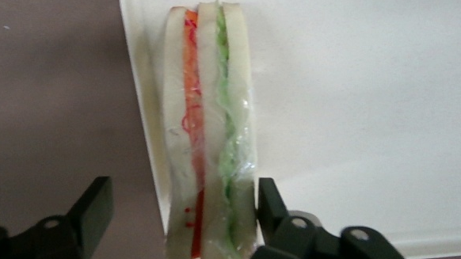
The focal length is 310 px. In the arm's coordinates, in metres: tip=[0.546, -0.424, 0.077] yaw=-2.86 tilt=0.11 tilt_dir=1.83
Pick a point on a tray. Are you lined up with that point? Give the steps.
Tray: at (351, 4)
Spot straight below the gripper: (186, 186)
Gap right in the picture ~ 0.109 m
Gap up in the picture ~ 0.092 m
Picture right, in the arm's axes = (cos(yaw), sin(yaw)) = (cos(-2.86), sin(-2.86)) = (-0.961, -0.278)
Picture up, in the arm's axes = (-sin(yaw), cos(yaw)) = (0.278, -0.961)
Move = gap right * picture right + gap up * picture up = 0.109 * (-0.961, -0.278) + 0.092 * (0.278, -0.961) = (-0.079, -0.119) m
Target = tip + move = (0.546, -0.424) + (-0.079, -0.119) = (0.467, -0.543) m
Length of the move = sqrt((-0.079)**2 + (-0.119)**2) = 0.143 m
Lined up (within 0.02 m)? 0.143 >= 0.02, so no
